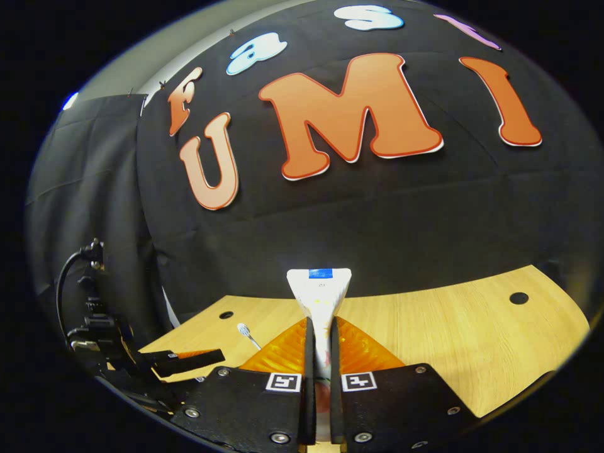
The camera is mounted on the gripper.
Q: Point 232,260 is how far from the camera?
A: 66cm
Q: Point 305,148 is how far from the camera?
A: 42cm
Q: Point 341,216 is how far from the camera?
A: 45cm
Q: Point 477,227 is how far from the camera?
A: 32cm
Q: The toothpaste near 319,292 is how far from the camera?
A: 14cm
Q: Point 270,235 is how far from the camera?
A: 55cm
